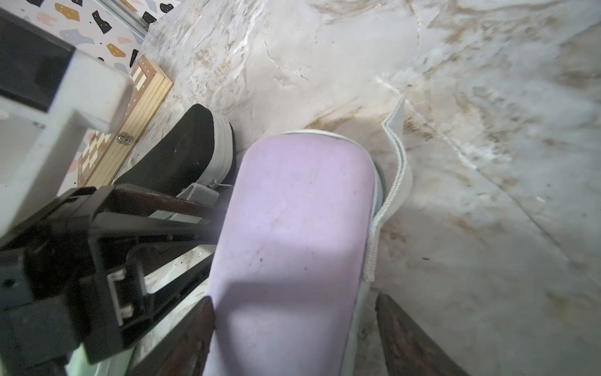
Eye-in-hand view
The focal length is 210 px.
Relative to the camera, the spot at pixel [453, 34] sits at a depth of 134 mm.
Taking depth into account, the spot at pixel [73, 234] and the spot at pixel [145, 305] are 46 mm apart.
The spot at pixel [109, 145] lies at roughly 349 mm from the camera.
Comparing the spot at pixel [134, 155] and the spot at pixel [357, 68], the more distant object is the spot at pixel [134, 155].
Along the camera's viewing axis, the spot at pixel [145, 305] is 109 mm out.
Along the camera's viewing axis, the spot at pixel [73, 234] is 90 mm out.
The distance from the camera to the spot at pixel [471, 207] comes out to 104 mm.
